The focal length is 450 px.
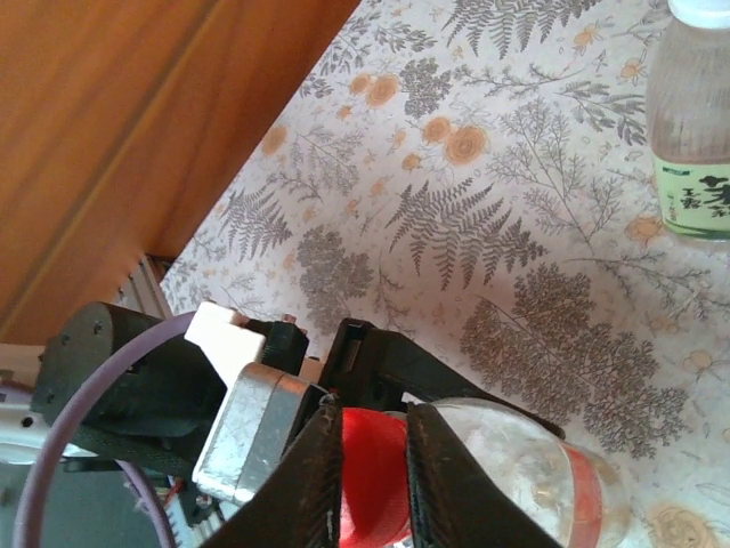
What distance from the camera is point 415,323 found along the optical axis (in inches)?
15.19

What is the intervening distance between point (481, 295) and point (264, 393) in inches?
9.87

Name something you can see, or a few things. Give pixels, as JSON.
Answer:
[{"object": "reddish band", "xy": [585, 499]}]

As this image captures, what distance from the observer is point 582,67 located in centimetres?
36.9

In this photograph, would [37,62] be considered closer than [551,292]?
No

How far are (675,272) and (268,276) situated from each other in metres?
0.393

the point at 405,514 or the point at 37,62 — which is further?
the point at 37,62

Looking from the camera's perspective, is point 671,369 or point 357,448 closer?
point 357,448

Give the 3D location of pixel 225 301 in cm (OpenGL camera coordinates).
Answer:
(-17.6, -2.9, -55.2)

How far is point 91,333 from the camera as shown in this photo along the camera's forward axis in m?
0.203

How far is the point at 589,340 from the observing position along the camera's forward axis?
0.991 feet

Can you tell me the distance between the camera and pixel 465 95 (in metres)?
0.432

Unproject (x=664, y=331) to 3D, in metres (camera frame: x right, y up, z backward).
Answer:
(0.189, -0.034, -0.279)

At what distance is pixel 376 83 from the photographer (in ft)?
1.689

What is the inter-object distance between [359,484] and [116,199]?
657 mm

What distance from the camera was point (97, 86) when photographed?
21.07 inches

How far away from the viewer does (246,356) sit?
161mm

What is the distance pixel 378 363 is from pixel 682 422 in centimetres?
20.0
